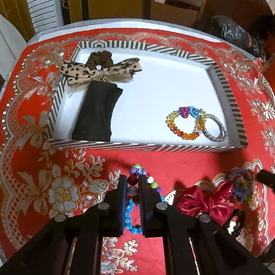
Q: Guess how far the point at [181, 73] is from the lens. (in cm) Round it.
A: 28 centimeters
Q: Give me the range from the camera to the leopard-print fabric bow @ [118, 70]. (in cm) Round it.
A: 23 centimeters
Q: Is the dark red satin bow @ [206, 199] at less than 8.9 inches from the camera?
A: yes
